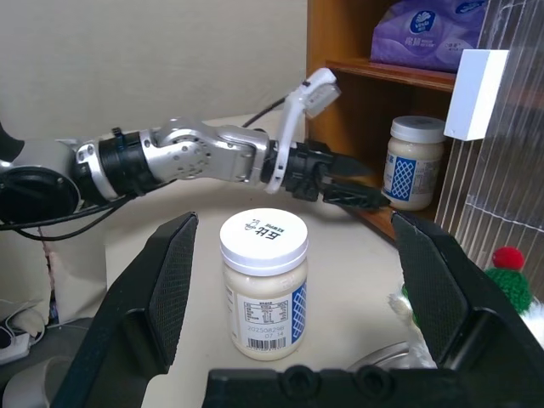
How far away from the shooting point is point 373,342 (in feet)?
0.762

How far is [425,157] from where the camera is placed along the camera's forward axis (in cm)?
31.4

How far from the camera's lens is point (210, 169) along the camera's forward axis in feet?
1.064

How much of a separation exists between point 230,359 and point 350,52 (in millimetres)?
322

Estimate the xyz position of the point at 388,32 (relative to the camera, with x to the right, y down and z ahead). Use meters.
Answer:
(0.111, -0.159, 0.308)

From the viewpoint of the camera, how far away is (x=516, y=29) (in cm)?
18.5

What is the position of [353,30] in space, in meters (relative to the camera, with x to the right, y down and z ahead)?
(0.090, -0.185, 0.353)

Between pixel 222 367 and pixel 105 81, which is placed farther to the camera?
pixel 105 81

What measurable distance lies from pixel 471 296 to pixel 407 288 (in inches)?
1.14

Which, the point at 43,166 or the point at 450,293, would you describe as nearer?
the point at 450,293

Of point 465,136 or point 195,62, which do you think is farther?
point 195,62

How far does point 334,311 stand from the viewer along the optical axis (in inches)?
10.08

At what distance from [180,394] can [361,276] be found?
0.543 ft

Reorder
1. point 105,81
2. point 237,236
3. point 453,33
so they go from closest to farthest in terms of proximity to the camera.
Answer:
1. point 237,236
2. point 453,33
3. point 105,81

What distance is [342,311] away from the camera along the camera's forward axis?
0.838 feet

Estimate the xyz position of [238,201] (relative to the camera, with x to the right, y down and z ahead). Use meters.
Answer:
(-0.036, -0.003, 0.403)

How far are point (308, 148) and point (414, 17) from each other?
144mm

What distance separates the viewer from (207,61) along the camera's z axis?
2.907 ft

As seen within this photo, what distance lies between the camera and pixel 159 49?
2.764 feet

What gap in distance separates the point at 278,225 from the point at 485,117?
0.472ft

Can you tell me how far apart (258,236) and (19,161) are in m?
0.209

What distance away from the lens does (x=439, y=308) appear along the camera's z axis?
0.078m

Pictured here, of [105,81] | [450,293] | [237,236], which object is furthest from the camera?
[105,81]
